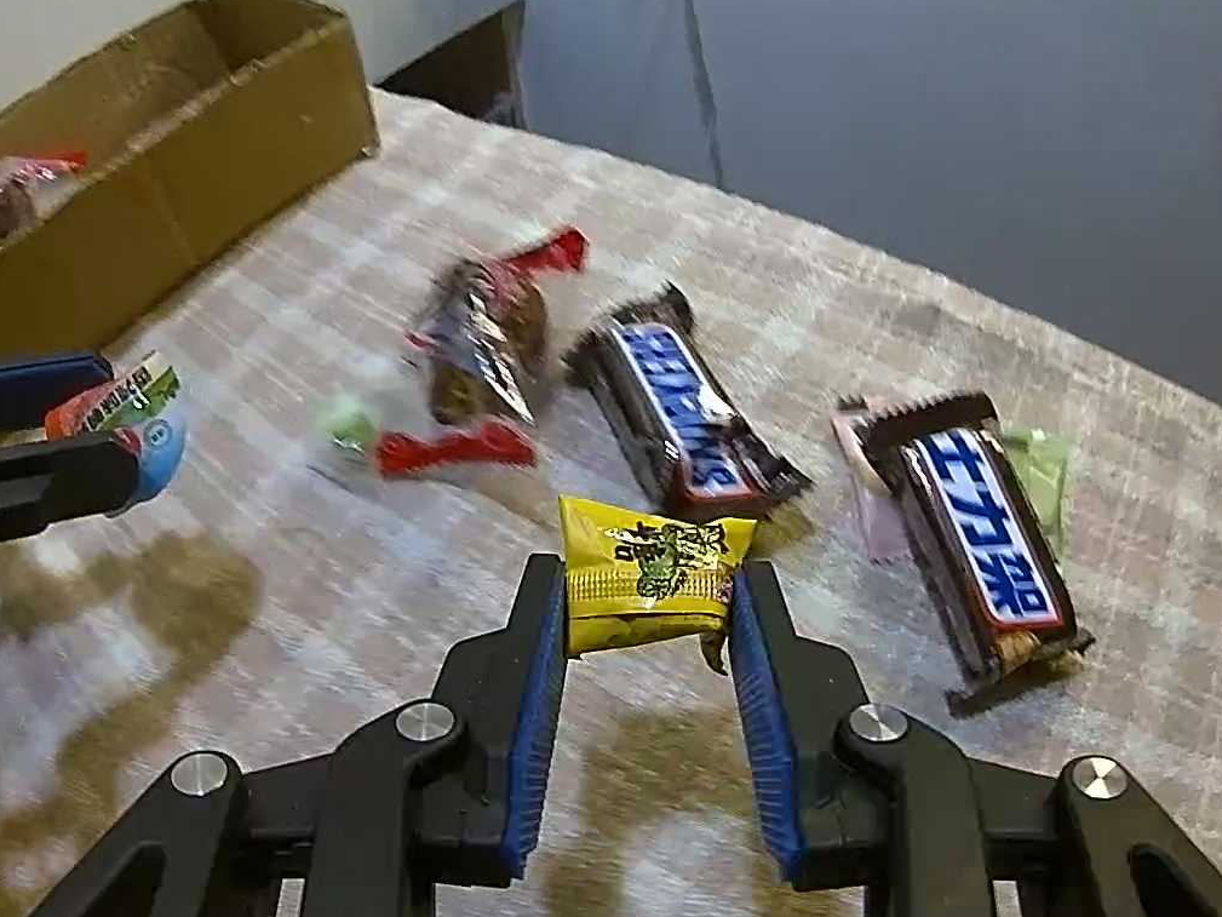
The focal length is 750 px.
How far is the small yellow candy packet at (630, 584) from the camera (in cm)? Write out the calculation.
Physical size ≈ 2.5 cm
Edges: (565, 576), (730, 597)
Apparent size = √((730 - 565)² + (597 - 576)²) = 166 px
Distance = focal length · physical size / apparent size = 750 · 2.5 / 166 = 11.3 cm
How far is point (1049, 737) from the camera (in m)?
0.145
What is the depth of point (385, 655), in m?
0.166
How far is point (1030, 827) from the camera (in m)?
0.062
